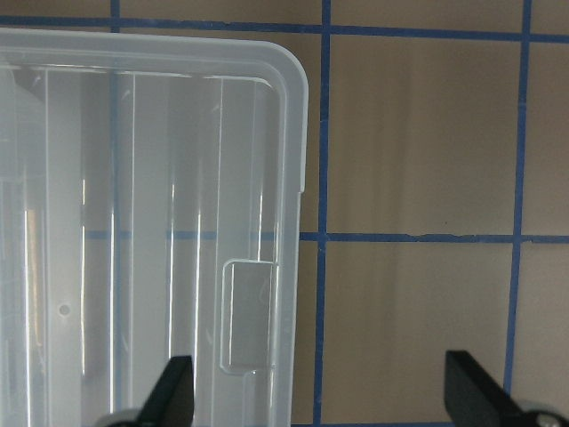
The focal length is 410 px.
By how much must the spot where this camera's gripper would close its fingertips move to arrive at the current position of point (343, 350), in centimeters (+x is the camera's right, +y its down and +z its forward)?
(5.8, 11.1, 34.6)

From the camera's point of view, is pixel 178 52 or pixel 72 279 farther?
pixel 72 279

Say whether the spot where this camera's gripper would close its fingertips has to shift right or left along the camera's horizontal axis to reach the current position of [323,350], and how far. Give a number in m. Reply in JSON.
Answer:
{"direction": "right", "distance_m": 0.033}

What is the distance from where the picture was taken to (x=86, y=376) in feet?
1.613

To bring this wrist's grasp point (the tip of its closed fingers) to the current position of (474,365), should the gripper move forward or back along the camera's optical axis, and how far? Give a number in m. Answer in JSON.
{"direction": "back", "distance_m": 0.029}

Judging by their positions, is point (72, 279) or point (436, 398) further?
point (436, 398)

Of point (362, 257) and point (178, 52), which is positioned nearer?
point (178, 52)

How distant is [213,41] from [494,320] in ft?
1.509

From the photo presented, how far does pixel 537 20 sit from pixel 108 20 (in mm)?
493

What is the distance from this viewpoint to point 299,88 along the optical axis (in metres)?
0.286

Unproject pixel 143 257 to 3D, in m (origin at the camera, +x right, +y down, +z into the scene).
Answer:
(-0.167, 0.051, 0.484)

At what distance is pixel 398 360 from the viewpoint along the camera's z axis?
511mm

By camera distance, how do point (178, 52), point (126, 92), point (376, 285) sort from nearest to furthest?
point (178, 52) → point (126, 92) → point (376, 285)

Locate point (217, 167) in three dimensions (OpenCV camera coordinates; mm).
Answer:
(-80, -53, 480)

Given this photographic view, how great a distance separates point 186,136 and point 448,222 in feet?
1.072

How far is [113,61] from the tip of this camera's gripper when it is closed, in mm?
246

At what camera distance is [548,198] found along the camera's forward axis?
50.2 cm

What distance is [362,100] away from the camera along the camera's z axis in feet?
1.578

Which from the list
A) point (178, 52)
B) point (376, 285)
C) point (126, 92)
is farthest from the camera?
point (376, 285)

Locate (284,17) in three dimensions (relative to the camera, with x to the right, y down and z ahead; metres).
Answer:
(-0.003, -0.222, 0.468)

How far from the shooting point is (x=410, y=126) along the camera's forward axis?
486mm

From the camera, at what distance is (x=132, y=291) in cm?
48.7

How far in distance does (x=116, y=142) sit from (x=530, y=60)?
0.491m

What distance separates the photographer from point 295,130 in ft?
0.950

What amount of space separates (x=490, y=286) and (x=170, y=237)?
1.286ft

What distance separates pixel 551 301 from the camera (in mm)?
514

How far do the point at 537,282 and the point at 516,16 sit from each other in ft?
1.050
